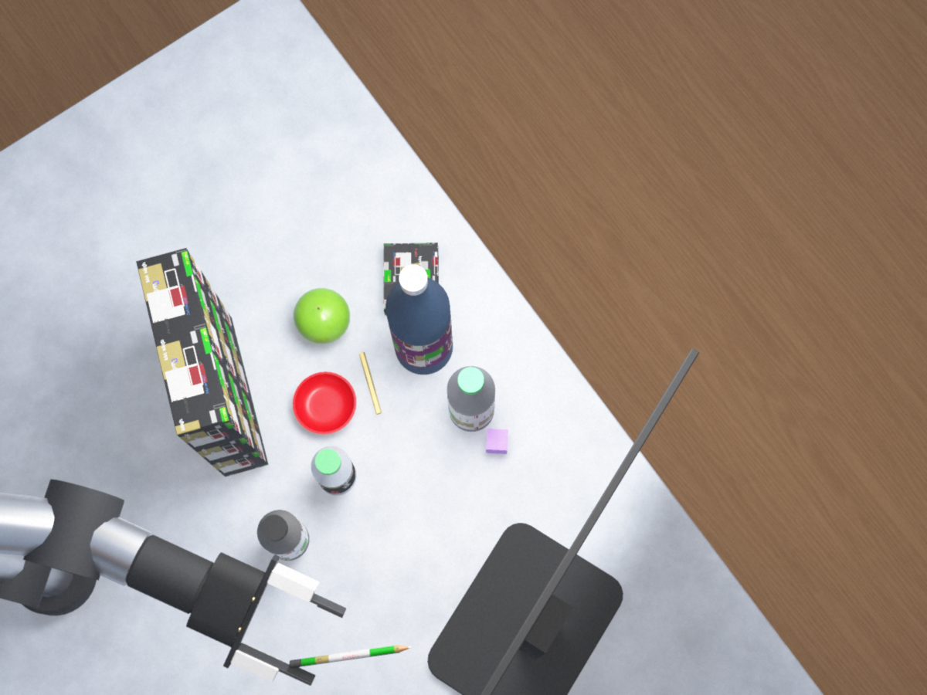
Operator: Estimate the camera's range to the bottle at [334, 470]. Report lengths in feet.
Robot: 5.3ft
Operator: Looking at this photo, what's the depth of the point at [148, 59], in feet?
Robot: 6.2ft
Operator: Identify the one closer to the camera: the point at [864, 188] or the pen at [348, 656].
Robot: the pen at [348, 656]
